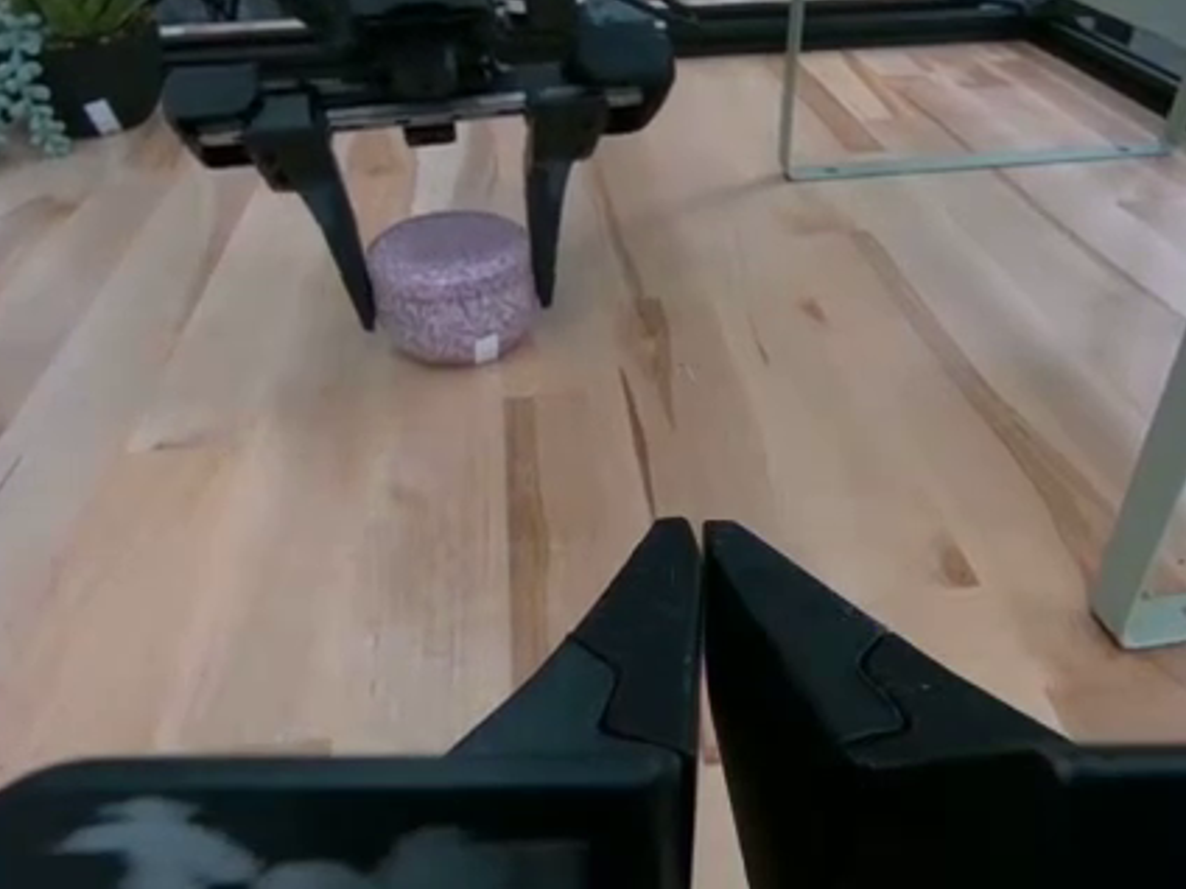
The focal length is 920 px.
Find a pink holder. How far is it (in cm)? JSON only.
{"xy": [451, 286], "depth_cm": 32.5}
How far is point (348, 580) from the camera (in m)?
0.261
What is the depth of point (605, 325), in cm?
37.1
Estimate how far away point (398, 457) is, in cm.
30.5
